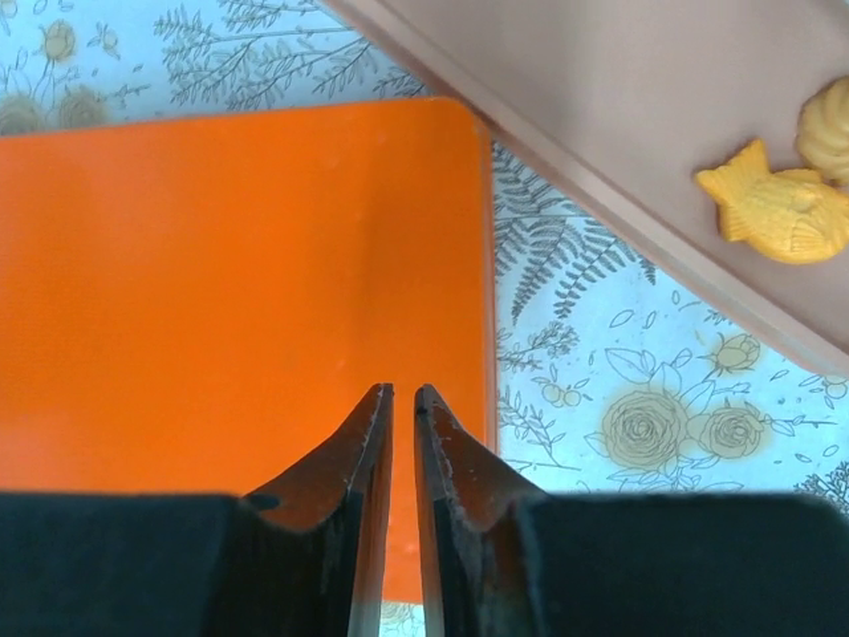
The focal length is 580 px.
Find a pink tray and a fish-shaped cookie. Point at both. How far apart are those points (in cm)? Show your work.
Pink tray: at (624, 89), depth ~ 24.0 cm
Fish-shaped cookie: at (787, 212), depth ~ 22.3 cm
Gap across the image ~ 8.0 cm
Depth gap = 24.0 - 22.3 = 1.7 cm
Distance = sqrt(gap across the image**2 + depth gap**2) = sqrt(8.0**2 + 1.7**2) = 8.2 cm
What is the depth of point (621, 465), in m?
0.289
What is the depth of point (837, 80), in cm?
22.5
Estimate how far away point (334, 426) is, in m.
0.232
